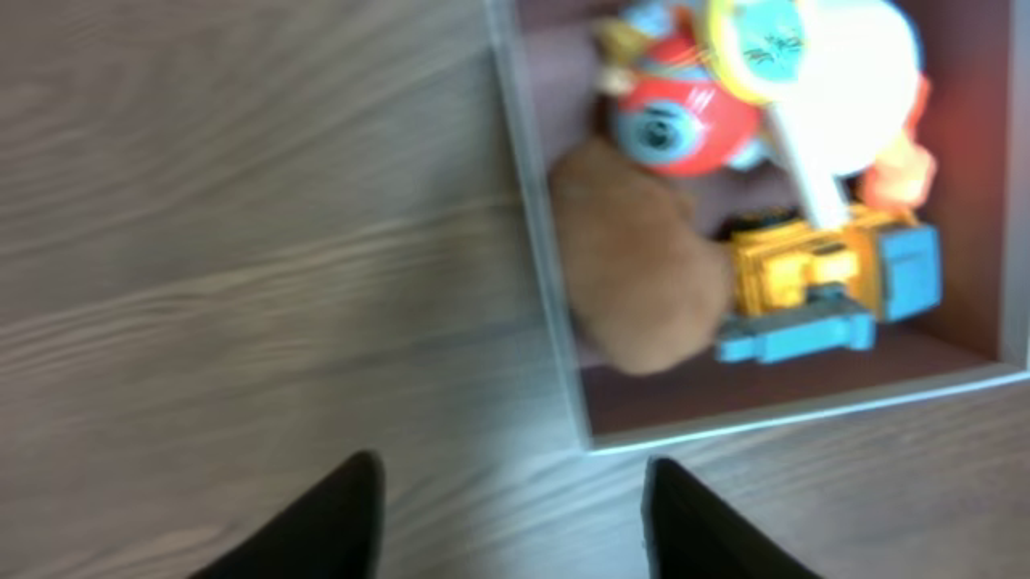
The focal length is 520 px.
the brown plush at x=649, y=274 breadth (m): 0.061
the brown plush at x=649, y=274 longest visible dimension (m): 0.103
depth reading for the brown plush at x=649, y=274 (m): 0.211
